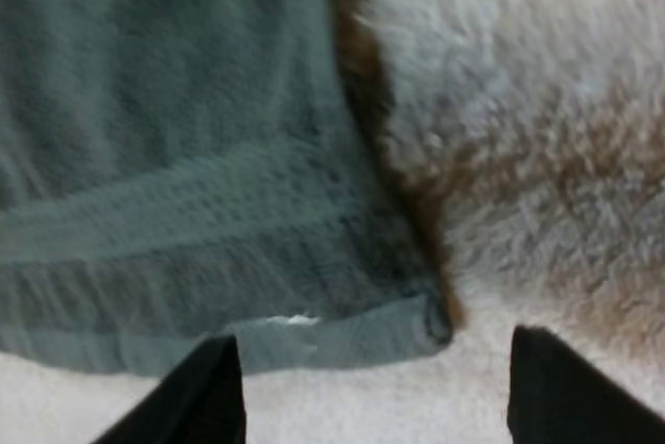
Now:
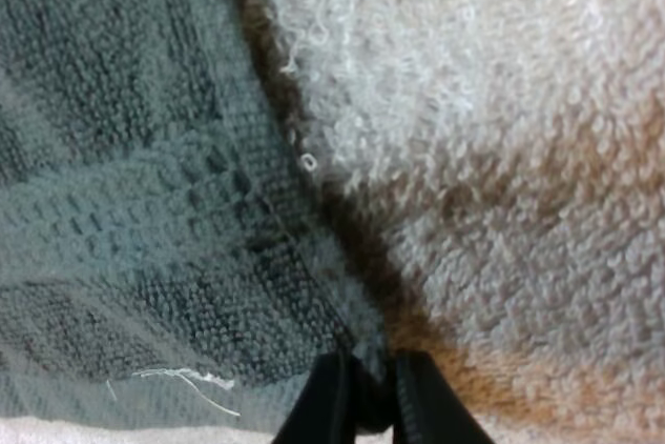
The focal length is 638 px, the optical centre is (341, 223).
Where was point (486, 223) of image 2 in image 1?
[596, 192]
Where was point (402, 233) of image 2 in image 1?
[519, 202]
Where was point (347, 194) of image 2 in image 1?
[472, 168]
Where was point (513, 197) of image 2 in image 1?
[621, 168]
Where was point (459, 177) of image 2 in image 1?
[574, 151]
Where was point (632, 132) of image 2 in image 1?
out of view
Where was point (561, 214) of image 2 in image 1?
[663, 182]
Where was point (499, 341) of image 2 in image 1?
[601, 301]
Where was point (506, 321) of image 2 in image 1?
[609, 282]
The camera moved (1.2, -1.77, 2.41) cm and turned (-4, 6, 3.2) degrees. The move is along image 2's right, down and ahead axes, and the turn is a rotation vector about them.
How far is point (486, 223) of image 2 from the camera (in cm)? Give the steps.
Match in image 1: (596, 192)
Lens distortion: small
Corrected for the turn = (596, 192) rotated by (4, -6, -3.2) degrees = (519, 137)
Disparity in y = 137 - 223 = -86 px
Pixels from centre = 137 - 223 = -86 px
Depth = (focal length * move down - pixels from centre * move ahead) / disparity = (638 * (-1.77) - (-86) * 2.41) / (-86) = (-1129.26 - (-207.26)) / (-86) = -922 / (-86) = 10.7 cm
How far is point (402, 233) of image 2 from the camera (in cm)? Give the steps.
Match in image 1: (519, 202)
Lens distortion: small
Corrected for the turn = (519, 202) rotated by (4, -6, -3.2) degrees = (447, 150)
Disparity in y = 150 - 233 = -83 px
Pixels from centre = 150 - 223 = -73 px
Depth = (focal length * move down - pixels from centre * move ahead) / disparity = (638 * (-1.77) - (-73) * 2.41) / (-83) = (-1129.26 - (-175.93)) / (-83) = -953.33 / (-83) = 11.5 cm
